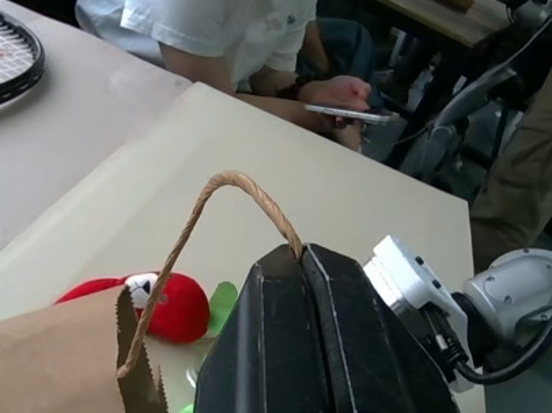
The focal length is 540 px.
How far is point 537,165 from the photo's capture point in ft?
4.566

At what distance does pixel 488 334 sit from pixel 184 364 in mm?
193

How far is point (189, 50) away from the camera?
0.815 m

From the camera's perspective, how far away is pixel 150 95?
0.639 meters

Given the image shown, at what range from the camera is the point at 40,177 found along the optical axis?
0.460 meters

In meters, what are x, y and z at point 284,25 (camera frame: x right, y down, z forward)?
(0.016, -0.328, 0.989)

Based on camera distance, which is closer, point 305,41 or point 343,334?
point 343,334

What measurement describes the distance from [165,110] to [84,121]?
10.4 centimetres

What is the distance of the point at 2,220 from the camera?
40.5cm

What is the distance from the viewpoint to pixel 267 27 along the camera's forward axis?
96.0 cm

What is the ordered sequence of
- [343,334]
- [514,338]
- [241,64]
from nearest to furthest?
1. [343,334]
2. [514,338]
3. [241,64]

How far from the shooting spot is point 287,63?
106.6 cm

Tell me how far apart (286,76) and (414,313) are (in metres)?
0.836

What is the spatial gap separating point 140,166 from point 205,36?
0.372 meters

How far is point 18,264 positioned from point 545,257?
0.352 meters

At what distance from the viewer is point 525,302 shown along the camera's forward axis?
30.8 cm

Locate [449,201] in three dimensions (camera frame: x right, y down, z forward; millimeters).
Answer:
(218, -5, 685)

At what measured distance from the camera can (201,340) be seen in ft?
1.228

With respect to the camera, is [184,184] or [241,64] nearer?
[184,184]

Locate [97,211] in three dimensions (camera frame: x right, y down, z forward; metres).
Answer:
(-0.152, 0.004, 0.451)

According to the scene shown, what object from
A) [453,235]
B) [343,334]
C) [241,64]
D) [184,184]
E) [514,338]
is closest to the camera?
[343,334]

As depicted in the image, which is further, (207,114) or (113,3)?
(113,3)
